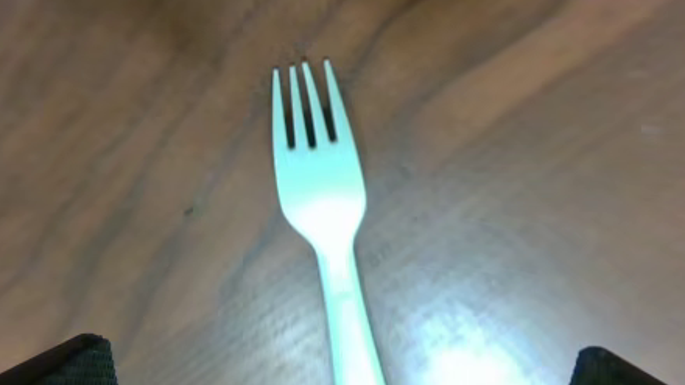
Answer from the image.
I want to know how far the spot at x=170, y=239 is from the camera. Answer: Estimated at 17.0 centimetres.
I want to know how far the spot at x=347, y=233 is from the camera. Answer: Estimated at 16.1 centimetres.
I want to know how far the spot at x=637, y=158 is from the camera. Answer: Estimated at 16.0 centimetres.
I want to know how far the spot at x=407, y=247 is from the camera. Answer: Estimated at 17.0 centimetres.
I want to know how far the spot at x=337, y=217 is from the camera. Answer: Estimated at 15.7 centimetres.
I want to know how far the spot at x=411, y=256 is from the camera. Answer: Estimated at 17.1 centimetres.
